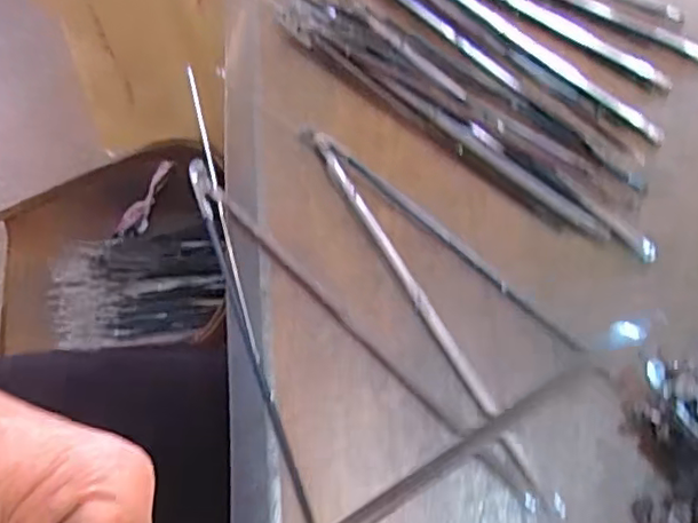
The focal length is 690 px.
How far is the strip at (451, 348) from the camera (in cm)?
26.0
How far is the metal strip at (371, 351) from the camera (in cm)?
25.4
